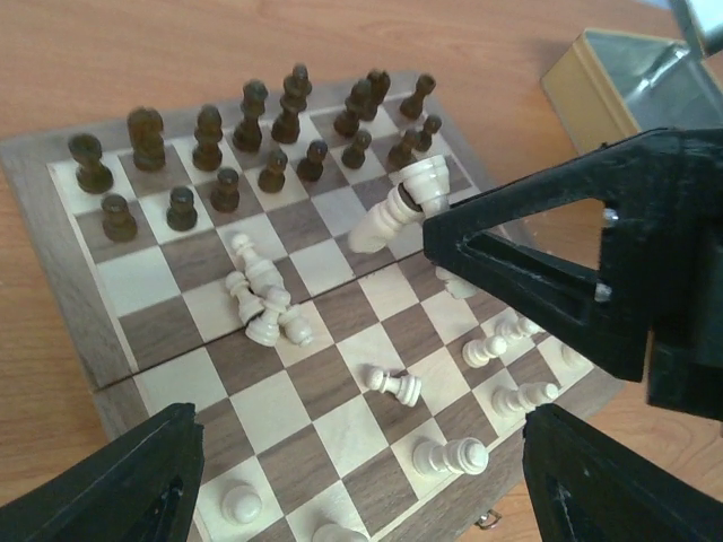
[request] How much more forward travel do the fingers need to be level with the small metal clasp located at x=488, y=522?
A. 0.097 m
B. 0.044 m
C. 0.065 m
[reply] A
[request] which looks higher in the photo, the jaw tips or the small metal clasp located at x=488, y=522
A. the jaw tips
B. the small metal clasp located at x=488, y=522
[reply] A
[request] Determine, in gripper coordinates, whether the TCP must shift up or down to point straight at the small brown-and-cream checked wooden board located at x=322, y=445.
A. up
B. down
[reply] B
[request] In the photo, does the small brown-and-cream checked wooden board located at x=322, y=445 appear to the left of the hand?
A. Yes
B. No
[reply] A
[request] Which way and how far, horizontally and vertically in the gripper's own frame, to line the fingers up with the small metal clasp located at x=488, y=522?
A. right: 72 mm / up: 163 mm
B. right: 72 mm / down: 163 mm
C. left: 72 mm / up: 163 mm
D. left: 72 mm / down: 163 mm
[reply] B
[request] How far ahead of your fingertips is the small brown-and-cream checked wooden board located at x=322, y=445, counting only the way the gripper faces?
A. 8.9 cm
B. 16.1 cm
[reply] A
